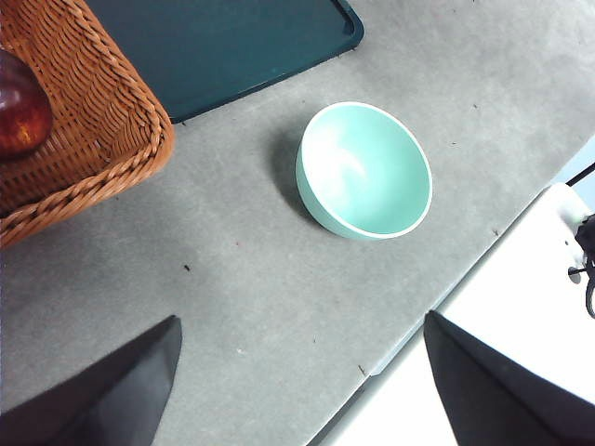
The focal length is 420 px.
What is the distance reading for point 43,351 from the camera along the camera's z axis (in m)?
0.261

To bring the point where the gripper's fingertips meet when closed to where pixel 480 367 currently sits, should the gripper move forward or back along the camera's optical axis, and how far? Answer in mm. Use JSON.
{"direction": "back", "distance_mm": 35}

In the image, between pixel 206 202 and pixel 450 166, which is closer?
pixel 206 202

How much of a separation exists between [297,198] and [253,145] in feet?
0.199

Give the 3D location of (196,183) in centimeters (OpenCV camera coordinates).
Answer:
(-8.6, -3.2, 33.7)

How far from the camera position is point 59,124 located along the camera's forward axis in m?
0.302

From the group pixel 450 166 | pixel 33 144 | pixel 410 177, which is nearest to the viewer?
pixel 33 144

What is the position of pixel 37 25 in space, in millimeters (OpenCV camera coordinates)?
(-189, -140, 299)

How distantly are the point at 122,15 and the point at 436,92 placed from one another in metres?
0.332

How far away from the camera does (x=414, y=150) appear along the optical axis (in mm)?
367

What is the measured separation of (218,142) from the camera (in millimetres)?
356

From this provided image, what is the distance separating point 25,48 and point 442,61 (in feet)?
1.400

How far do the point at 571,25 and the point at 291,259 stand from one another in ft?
2.098

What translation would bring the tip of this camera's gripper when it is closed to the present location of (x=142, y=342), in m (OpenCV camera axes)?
(-0.040, -0.001, -0.021)

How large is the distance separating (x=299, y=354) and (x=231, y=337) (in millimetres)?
55

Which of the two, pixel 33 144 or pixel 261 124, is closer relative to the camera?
pixel 33 144

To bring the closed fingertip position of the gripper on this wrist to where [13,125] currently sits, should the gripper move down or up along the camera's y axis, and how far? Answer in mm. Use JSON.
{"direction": "up", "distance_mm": 86}

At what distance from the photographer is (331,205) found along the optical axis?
0.380m

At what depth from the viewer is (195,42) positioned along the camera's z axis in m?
0.377

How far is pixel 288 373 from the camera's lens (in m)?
0.315

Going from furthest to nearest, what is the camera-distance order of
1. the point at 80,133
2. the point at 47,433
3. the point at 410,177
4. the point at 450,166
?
the point at 450,166 > the point at 410,177 > the point at 80,133 > the point at 47,433

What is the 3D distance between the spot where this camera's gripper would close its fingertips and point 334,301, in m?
0.230

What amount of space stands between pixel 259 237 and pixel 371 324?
0.119 m

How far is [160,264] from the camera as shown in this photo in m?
0.305

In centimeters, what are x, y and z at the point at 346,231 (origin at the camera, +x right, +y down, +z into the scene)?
(3.4, 0.7, 34.0)

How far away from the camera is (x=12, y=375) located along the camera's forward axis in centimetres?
25.1
